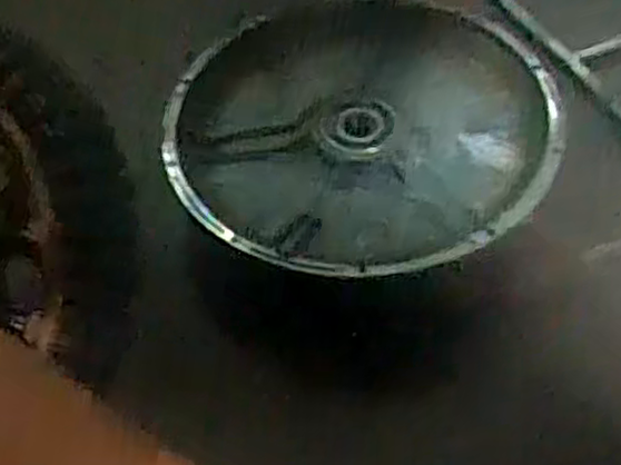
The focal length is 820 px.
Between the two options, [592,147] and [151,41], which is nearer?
[592,147]

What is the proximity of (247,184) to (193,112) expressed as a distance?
0.505 ft

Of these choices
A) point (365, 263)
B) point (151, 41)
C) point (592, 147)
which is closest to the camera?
point (365, 263)

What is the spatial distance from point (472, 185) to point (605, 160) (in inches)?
3.22

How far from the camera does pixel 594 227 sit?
436 millimetres

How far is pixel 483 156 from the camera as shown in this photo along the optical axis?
460 millimetres

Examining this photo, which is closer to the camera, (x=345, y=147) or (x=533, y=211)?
(x=533, y=211)

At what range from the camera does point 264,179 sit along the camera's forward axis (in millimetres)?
485

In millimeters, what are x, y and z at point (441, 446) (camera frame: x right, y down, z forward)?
(69, 112, 430)

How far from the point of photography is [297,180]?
1.585 ft

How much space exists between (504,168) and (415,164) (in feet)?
0.163

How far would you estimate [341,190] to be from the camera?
0.473 metres

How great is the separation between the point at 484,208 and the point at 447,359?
82mm

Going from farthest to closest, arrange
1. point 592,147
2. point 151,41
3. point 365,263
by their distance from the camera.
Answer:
point 151,41 → point 592,147 → point 365,263

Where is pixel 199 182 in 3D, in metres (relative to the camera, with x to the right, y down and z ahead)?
(-0.066, -0.029, 0.487)

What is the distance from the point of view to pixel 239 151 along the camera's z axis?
1.607 feet

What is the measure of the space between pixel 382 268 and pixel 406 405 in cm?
8.0

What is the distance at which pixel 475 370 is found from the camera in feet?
1.376

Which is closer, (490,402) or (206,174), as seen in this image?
(490,402)

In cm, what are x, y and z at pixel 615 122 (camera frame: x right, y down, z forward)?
(18.1, -6.5, 48.6)

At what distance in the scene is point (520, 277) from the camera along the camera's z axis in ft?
1.344

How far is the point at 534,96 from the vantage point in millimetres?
464

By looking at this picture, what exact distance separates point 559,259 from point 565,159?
2.24 inches
